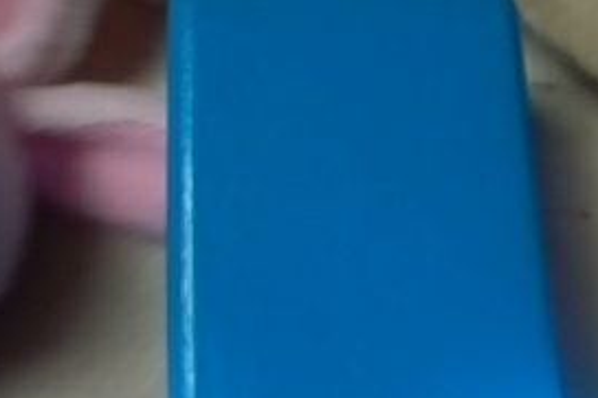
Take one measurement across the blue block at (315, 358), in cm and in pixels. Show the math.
True size ~ 3.0 cm
Edge pixels: (170, 361), (557, 354)
Size in the image = sqrt((557 - 170)**2 + (361 - 354)**2) = 387 px
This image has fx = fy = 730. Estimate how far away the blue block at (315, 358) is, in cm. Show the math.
Depth = focal length * true size / size in the image = 730 * 3.0 / 387 = 5.7 cm
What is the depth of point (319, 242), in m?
0.058
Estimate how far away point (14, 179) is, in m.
0.072
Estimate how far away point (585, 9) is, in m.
0.076
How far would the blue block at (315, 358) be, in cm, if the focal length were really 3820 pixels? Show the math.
Depth = focal length * true size / size in the image = 3820 * 3.0 / 387 = 29.6 cm
